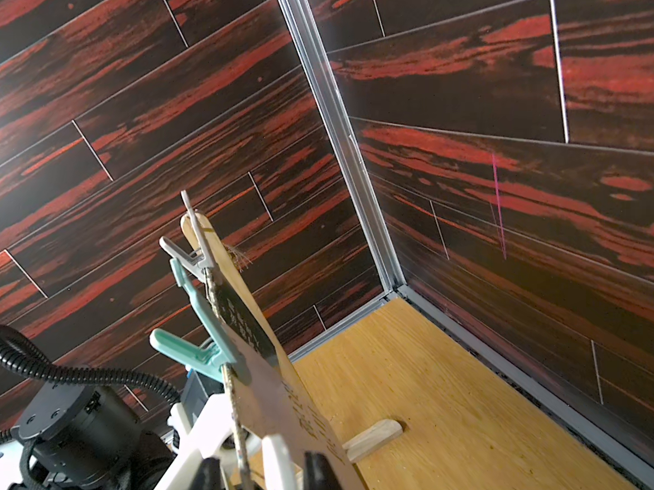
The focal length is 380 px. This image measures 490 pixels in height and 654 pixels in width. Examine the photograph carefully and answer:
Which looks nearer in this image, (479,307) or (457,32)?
(457,32)

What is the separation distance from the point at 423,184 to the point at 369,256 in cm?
33.3

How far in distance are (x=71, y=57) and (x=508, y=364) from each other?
2.819 feet

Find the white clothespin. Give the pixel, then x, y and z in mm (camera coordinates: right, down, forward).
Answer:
(275, 483), at (-11, 48, 79)

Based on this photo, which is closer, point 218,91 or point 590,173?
point 590,173

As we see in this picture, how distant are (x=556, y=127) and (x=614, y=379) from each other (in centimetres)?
28.6

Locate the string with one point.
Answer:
(235, 413)

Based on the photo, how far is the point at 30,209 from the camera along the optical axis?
0.594 meters

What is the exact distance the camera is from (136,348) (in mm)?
758

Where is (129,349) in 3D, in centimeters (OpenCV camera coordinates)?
(-43.5, 21.7, 75.2)

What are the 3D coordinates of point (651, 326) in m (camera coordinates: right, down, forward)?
(0.283, 0.071, 0.397)

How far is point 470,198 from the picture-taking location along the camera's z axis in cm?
52.9

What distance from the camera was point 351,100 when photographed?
0.700 meters

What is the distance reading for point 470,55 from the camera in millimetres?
410

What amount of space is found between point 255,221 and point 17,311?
51.0 centimetres

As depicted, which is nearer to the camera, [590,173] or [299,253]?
[590,173]

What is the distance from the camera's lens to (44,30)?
53.6 cm

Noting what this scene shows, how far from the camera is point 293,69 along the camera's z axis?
72.3 cm

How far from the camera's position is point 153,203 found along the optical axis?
0.684 m
